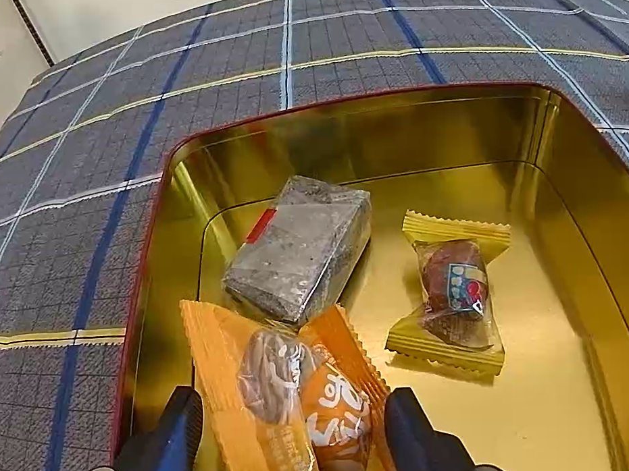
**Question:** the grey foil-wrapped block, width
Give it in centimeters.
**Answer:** roughly 4.0 cm

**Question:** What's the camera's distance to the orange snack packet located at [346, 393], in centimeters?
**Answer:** It's roughly 11.1 cm from the lens.

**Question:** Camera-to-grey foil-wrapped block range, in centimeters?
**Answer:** Approximately 14.4 cm.

